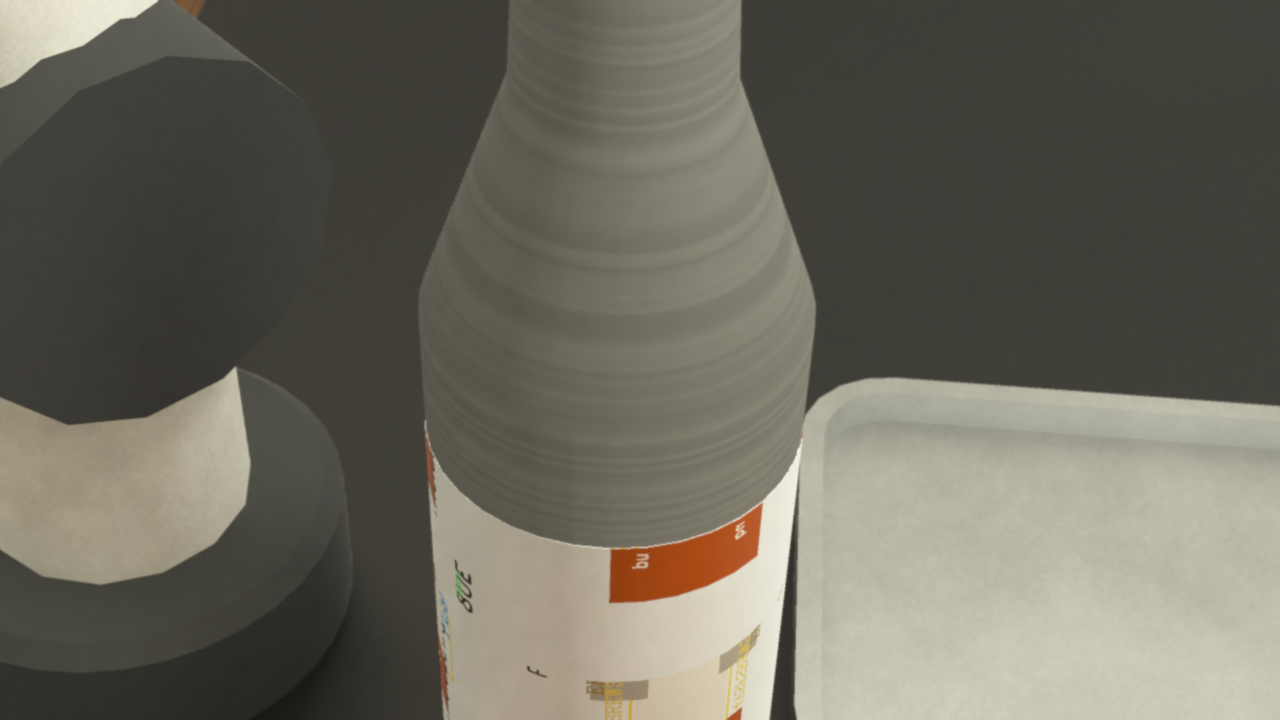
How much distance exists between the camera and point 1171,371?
0.48 metres

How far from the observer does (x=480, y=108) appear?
1.862ft

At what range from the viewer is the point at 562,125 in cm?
24.6

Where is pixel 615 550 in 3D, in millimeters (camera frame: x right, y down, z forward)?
(-4, 28, 276)

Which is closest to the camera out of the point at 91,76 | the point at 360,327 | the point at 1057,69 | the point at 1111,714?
the point at 91,76

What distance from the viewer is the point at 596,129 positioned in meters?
0.24

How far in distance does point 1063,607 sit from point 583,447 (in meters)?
0.19

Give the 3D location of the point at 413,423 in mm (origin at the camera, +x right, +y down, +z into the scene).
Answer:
(-56, 16, 462)

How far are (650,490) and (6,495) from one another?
0.16m

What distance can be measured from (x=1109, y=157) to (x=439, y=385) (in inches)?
13.20

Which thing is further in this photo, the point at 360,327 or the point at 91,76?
the point at 360,327

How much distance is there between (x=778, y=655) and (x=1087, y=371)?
129mm

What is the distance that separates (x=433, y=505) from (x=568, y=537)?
0.108 ft

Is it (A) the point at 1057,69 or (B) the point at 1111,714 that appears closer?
(B) the point at 1111,714

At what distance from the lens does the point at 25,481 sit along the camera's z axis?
35.7 centimetres

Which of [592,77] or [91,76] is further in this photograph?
[91,76]

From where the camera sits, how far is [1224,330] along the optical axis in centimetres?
49.8

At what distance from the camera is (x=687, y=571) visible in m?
0.28

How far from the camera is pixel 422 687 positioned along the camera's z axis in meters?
0.40

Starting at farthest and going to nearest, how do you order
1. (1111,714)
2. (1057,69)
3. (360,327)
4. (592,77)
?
(1057,69) > (360,327) > (1111,714) > (592,77)

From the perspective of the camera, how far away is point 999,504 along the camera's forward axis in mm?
443

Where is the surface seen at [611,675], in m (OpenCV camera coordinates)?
(-0.004, 0.050, 0.295)

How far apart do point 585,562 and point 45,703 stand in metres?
0.15
